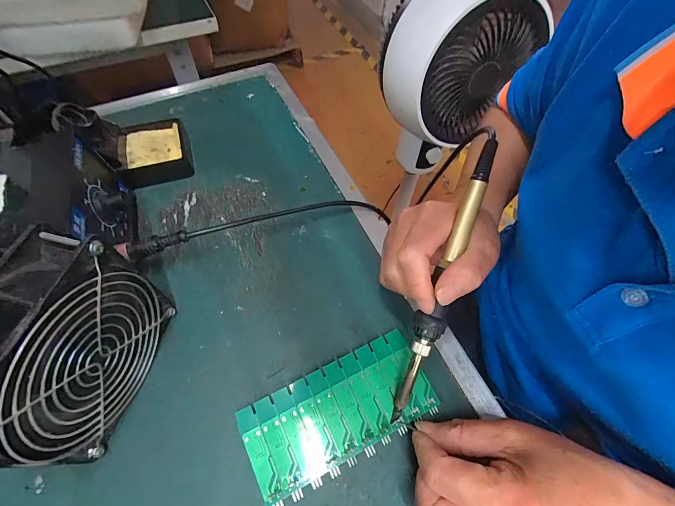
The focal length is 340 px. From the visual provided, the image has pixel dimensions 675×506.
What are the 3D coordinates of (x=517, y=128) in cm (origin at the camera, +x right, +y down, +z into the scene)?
(18.5, -12.8, 34.7)

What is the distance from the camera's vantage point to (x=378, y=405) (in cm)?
25.2

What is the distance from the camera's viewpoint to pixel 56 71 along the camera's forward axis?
515mm

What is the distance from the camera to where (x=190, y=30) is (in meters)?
0.539

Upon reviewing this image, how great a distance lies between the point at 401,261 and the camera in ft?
0.739

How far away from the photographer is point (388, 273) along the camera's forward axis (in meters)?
0.244

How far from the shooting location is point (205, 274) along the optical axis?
0.311m

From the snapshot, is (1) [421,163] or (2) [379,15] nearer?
(1) [421,163]

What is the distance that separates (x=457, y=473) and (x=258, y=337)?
173 mm

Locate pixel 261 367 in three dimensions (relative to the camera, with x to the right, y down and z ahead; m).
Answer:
(-0.062, 0.093, 0.273)

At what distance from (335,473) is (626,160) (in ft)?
0.856

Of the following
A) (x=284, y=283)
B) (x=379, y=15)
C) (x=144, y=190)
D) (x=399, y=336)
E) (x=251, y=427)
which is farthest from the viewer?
(x=379, y=15)

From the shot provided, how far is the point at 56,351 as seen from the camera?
0.185m

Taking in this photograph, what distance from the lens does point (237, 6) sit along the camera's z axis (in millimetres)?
1425

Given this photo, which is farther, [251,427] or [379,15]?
[379,15]

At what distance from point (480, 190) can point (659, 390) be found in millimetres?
159

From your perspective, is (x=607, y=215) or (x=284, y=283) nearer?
(x=607, y=215)

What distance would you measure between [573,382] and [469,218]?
15.9cm

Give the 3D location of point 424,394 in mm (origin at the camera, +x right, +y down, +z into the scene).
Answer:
(67, 108, 257)

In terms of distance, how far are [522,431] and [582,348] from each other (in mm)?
82

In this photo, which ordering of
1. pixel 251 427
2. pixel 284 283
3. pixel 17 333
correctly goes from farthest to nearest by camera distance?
pixel 284 283 → pixel 251 427 → pixel 17 333

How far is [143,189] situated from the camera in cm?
36.0

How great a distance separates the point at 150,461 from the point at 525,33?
663mm
